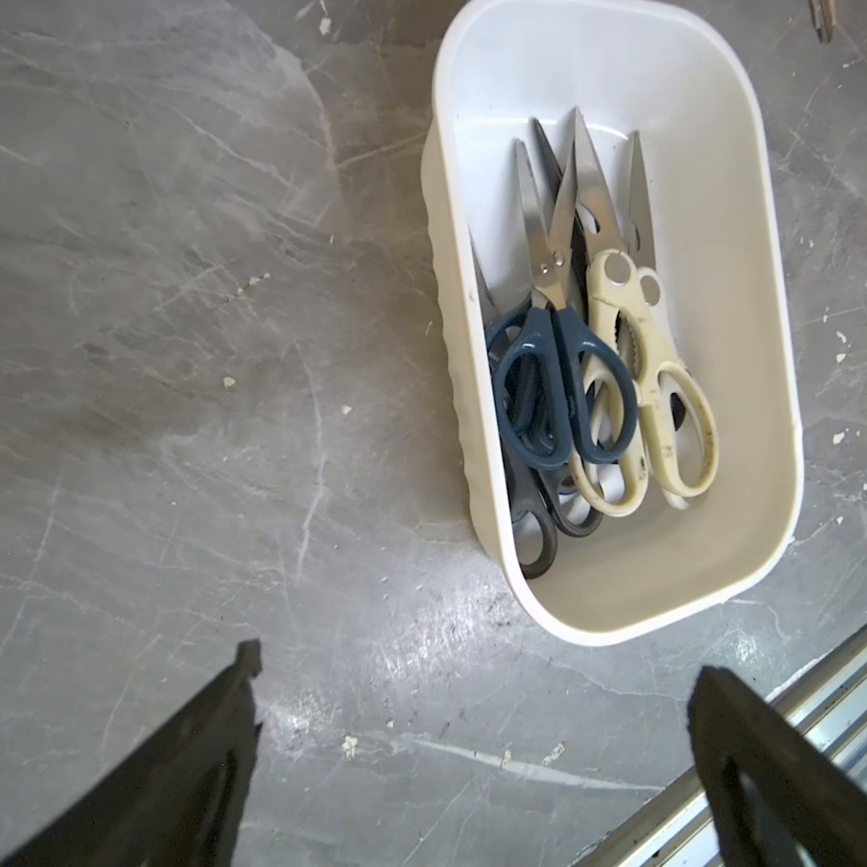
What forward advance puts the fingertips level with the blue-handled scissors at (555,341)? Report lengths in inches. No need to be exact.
6 inches.
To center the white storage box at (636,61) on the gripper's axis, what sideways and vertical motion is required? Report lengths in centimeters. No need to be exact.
8 centimeters right and 13 centimeters up.
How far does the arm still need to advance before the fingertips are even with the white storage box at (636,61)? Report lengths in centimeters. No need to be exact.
22 centimeters.
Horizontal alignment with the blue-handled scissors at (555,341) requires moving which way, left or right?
Right.
